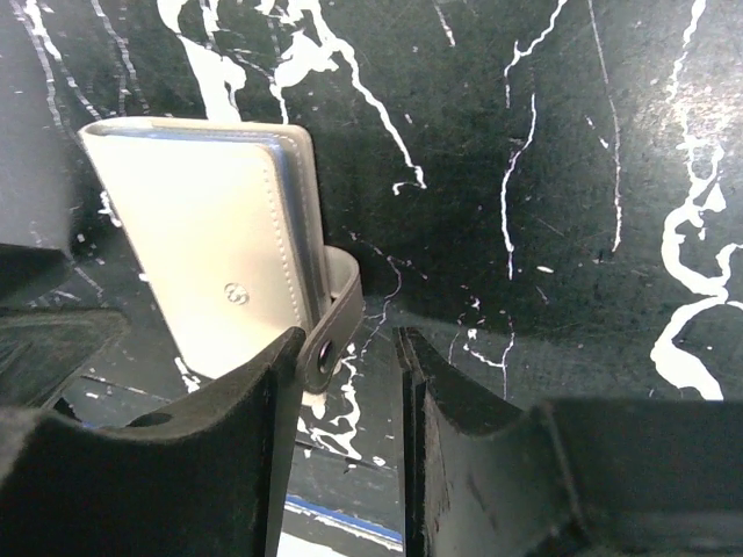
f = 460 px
**Question:** After a 1 cm push forward along its pointing axis, is the end effector still shy of the card holder near (x=197, y=255)? Yes or no?
**Answer:** yes

**Question:** Determine the left-right offset of the card holder near (x=197, y=255) from the fingertips. (in cm)
**Answer:** left by 4.9

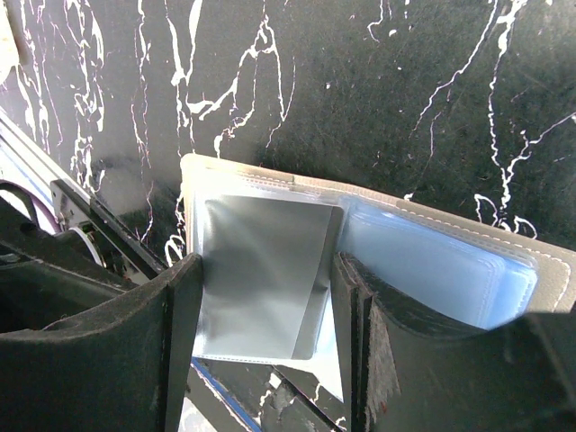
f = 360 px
**Question:** Determine the left-right offset of the open grey-brown folding card holder near (x=378, y=244) from the fingertips. (in cm)
**Answer:** right by 4.1

